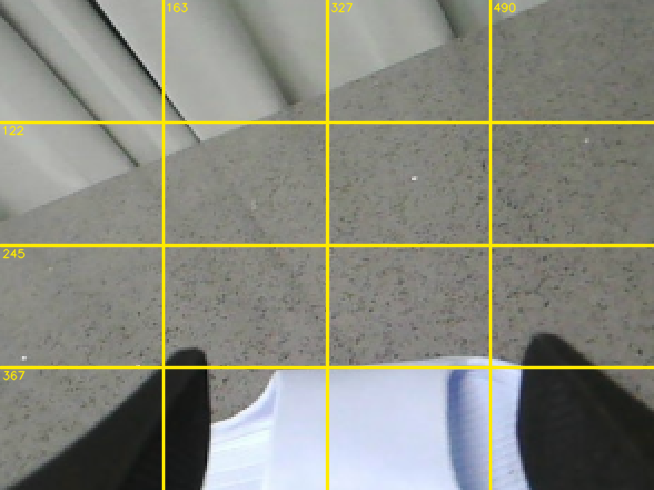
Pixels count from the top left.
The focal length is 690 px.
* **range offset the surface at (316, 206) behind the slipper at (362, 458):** 9.0 inches
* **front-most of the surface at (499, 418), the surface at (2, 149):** The surface at (499, 418)
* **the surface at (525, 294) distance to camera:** 14.2 inches
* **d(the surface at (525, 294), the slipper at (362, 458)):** 5.3 inches
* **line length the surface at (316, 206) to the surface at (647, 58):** 9.9 inches
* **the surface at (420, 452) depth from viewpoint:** 10.9 inches
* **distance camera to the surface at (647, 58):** 17.7 inches
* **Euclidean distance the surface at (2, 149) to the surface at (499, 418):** 23.3 inches
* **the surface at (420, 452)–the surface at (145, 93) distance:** 18.5 inches
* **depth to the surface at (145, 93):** 25.1 inches
